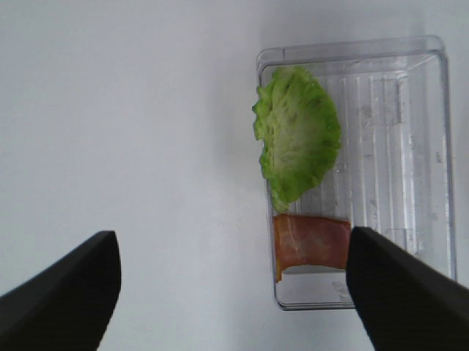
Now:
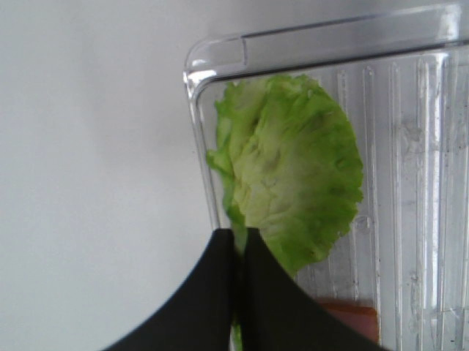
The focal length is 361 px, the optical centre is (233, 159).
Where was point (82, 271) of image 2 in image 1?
[174, 189]
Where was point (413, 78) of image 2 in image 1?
[366, 85]
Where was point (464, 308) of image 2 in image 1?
[405, 228]
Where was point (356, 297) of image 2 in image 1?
[338, 215]
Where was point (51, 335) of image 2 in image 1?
[146, 233]
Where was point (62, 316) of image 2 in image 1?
[156, 220]
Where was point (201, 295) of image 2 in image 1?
on the gripper
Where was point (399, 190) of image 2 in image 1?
[361, 147]
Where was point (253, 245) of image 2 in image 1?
on the gripper
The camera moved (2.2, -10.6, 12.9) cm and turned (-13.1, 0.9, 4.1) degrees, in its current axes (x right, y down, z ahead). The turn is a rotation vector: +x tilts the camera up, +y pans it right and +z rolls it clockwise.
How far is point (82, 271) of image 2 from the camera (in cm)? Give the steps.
In image 1: (174, 189)
Lens distortion: small
Corrected for the turn = (174, 189) rotated by (13.1, -0.9, -4.1) degrees = (167, 110)
Disparity in y = 110 - 271 = -161 px
Pixels from centre = 110 - 159 = -49 px
Depth = (focal length × move down - pixels from centre × move ahead) / disparity = (361 × (-10.6) - (-49) × 12.9) / (-161) = (-3826.6 - (-632.1)) / (-161) = -3194.5 / (-161) = 19.8 cm
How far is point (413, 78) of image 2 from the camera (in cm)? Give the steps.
In image 1: (366, 85)
Lens distortion: small
Corrected for the turn = (366, 85) rotated by (13.1, -0.9, -4.1) degrees = (361, -16)
Disparity in y = -16 - 78 = -94 px
Pixels from centre = -16 - 159 = -175 px
Depth = (focal length × move down - pixels from centre × move ahead) / disparity = (361 × (-10.6) - (-175) × 12.9) / (-94) = (-3826.6 - (-2257.5)) / (-94) = -1569.1 / (-94) = 16.7 cm
